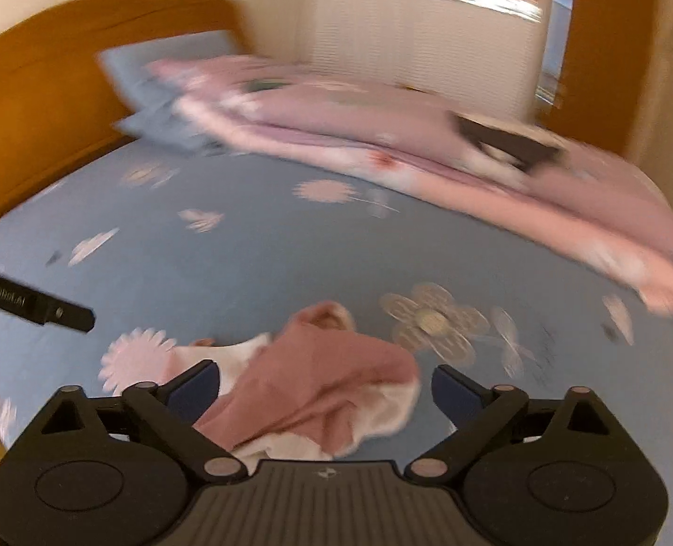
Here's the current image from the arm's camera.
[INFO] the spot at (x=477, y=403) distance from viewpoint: 92 mm
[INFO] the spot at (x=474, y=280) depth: 667 mm
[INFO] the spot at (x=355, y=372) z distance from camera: 402 mm
